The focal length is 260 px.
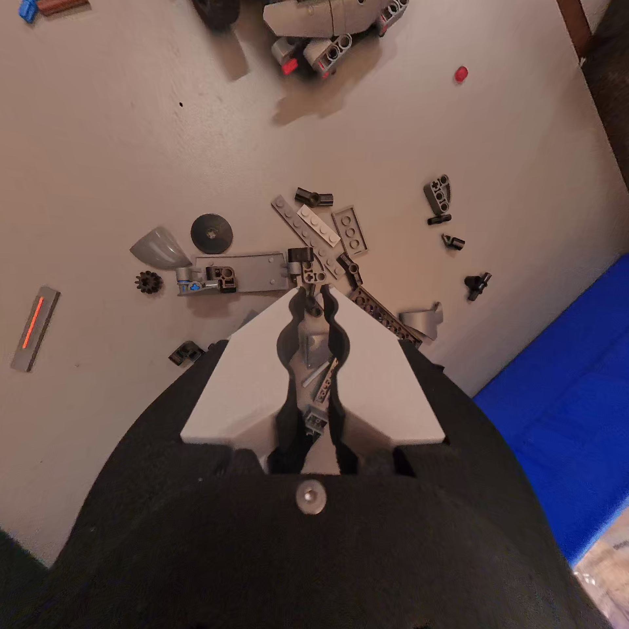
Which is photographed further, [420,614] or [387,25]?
[387,25]

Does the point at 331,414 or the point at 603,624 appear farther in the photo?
the point at 331,414

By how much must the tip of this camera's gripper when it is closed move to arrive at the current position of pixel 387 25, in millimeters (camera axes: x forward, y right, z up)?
(3, 43, 155)

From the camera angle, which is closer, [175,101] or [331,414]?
[331,414]

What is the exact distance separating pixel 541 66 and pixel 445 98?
0.276ft

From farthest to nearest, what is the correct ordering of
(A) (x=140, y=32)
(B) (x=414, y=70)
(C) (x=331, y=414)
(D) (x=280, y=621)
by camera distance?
(B) (x=414, y=70)
(A) (x=140, y=32)
(C) (x=331, y=414)
(D) (x=280, y=621)

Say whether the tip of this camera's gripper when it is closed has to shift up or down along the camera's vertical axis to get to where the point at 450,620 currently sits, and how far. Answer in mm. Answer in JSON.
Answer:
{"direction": "down", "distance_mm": 58}

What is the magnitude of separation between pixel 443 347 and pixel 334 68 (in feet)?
0.64

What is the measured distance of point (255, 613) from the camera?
0.04 metres

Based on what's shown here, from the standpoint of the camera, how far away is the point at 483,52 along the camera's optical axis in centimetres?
18.5

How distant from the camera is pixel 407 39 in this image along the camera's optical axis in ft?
0.57

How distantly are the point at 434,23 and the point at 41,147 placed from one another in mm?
253

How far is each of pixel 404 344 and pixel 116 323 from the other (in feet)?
0.53

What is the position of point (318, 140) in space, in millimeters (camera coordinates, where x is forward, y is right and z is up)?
(170, 2, 112)

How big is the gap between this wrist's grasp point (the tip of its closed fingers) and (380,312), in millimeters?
57

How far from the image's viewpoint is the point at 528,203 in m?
0.20

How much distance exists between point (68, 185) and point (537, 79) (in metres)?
0.32

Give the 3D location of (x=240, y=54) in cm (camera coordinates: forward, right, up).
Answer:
(15.6, -4.4, 15.4)

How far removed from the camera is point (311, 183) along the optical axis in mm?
171

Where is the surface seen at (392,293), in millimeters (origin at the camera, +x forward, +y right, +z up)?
(189, 56, 15)

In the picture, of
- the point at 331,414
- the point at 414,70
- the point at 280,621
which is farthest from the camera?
the point at 414,70

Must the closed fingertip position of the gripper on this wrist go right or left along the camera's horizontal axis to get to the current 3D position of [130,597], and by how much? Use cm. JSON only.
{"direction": "left", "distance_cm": 2.7}

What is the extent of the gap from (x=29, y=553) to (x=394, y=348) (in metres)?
0.25

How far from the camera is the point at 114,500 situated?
0.170ft

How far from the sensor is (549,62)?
196 millimetres

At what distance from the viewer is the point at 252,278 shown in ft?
0.55

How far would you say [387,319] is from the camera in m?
0.18
